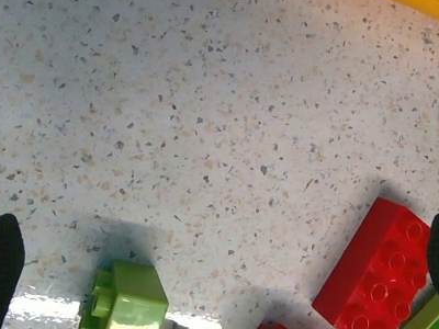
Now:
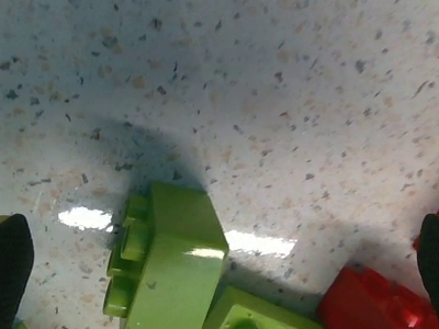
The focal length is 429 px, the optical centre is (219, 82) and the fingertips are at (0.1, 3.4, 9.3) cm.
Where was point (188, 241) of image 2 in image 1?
[142, 300]
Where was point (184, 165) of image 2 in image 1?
[138, 246]
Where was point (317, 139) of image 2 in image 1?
[235, 224]
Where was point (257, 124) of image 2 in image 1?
[191, 214]
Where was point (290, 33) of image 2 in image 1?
[213, 148]
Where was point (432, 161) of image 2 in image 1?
[322, 238]
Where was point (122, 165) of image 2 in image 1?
[92, 247]
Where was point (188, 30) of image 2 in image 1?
[141, 148]
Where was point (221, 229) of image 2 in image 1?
[165, 296]
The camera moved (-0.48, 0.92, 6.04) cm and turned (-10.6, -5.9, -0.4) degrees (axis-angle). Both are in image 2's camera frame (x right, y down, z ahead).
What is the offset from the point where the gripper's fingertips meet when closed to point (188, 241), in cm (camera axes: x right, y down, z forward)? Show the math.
Match in image 1: (142, 300)
Lens distortion: small
Without the rotation = (142, 300) rotated by (10.6, 5.9, 0.4) degrees = (190, 205)
Shift in y = 205 - 241 = -36 px
Pixels from centre = 205 - 82 = 123 px
Depth = (focal length * move down - pixels from centre * move ahead) / shift = (429 * 0.92 - 123 * 6.04) / (-36) = (394.68 - 742.92) / (-36) = -348.24 / (-36) = 9.7 cm
Right of the camera = (x - centre x) * depth / focal length = (188 - 219) * 9.7 / 429 = -0.7 cm
Down from the camera = (y - centre y) * depth / focal length = (241 - 82) * 9.7 / 429 = 3.6 cm
Offset = (right, down, depth) - fingertips = (-0.7, 3.6, 9.7) - (0.1, 3.4, 9.3) = (-0.8, 0.2, 0.4) cm
Between the fingers? yes
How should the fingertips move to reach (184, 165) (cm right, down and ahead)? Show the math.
Match in image 1: (138, 246)
Lens distortion: small
Without the rotation = (138, 246) rotated by (10.6, 5.9, 0.4) degrees = (185, 158)
Shift in y = 158 - 165 = -7 px, too small to triangulate
Estimated depth: about 13.2 cm
Right of the camera = (x - centre x) * depth / focal length = (184 - 219) * 13.2 / 429 = -1.1 cm
Down from the camera = (y - centre y) * depth / focal length = (165 - 82) * 13.2 / 429 = 2.6 cm
Offset = (right, down, depth) - fingertips = (-1.1, 2.6, 13.2) - (0.1, 3.4, 9.3) = (-1.2, -0.8, 3.9) cm
Between the fingers? no
